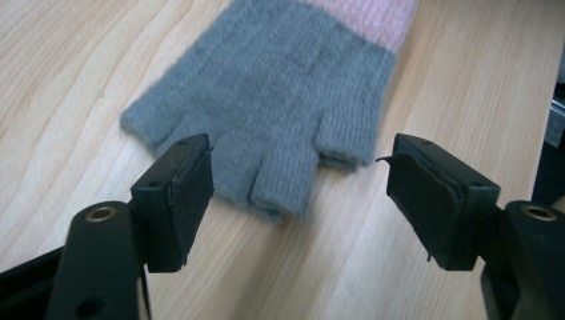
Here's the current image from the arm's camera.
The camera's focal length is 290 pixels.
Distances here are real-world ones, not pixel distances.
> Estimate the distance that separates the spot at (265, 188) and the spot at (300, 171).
roughly 0.020 meters
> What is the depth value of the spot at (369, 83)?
roughly 0.159 meters
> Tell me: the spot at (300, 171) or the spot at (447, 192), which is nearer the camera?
the spot at (447, 192)
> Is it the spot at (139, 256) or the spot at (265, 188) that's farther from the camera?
the spot at (265, 188)
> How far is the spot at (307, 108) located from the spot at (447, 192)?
roughly 0.092 meters
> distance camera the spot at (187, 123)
roughly 0.145 meters
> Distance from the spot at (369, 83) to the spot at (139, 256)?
roughly 0.140 meters
